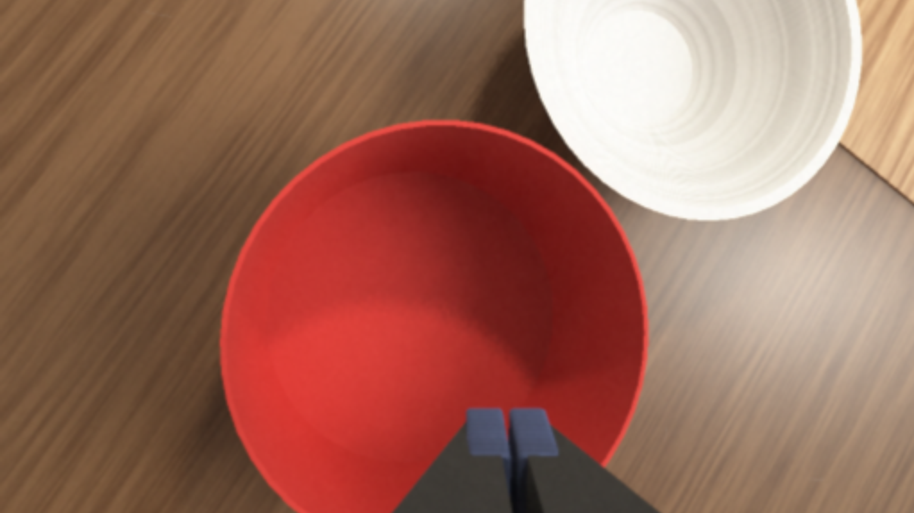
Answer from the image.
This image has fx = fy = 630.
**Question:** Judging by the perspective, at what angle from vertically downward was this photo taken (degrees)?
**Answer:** 13

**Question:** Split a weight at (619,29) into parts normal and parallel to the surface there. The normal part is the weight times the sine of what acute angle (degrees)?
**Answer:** 90

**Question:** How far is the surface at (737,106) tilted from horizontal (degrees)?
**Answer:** 48

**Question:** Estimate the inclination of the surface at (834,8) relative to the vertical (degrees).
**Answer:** 41

